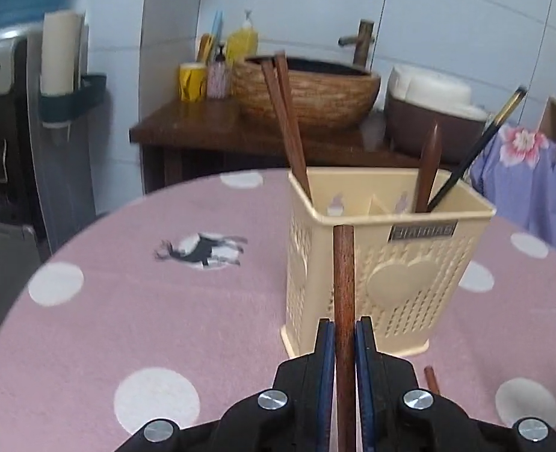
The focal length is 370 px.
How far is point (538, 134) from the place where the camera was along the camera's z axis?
71.6 centimetres

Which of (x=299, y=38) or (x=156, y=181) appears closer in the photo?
(x=156, y=181)

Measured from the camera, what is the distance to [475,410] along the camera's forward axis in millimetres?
254

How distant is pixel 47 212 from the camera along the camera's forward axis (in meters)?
0.760

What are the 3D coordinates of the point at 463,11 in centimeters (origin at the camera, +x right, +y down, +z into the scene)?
(57.7, -72.3, 95.8)

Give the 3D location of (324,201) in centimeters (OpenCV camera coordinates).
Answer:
(3.4, -1.8, 27.4)

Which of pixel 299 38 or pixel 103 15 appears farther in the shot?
pixel 299 38

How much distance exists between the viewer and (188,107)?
981mm

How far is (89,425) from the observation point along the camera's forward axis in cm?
22.8

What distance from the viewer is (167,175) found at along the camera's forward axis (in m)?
0.891

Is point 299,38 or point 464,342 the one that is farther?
point 299,38

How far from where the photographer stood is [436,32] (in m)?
1.013

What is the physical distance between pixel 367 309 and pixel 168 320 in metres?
0.188

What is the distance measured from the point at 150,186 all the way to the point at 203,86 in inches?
13.25

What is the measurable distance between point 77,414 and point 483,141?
1.291 feet

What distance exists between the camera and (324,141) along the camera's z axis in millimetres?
801

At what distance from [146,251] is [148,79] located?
62.4 cm

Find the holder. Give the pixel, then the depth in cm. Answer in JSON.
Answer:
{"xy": [387, 277], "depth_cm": 24.0}
